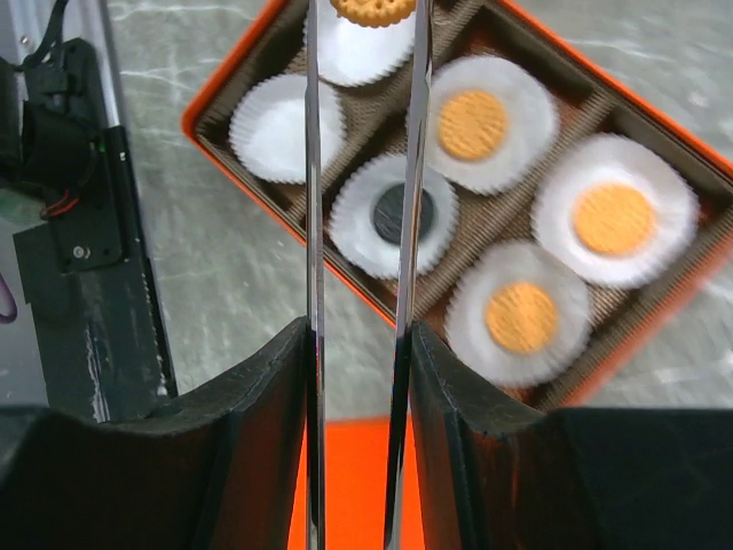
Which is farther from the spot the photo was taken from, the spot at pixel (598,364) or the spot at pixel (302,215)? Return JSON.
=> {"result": "spot at pixel (302,215)"}
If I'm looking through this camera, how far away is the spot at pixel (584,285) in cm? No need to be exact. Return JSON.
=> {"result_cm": 30}
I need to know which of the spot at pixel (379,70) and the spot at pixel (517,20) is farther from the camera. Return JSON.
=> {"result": "spot at pixel (379,70)"}
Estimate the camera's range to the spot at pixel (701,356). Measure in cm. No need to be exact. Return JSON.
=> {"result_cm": 30}
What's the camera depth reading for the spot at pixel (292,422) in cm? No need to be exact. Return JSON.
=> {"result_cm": 11}
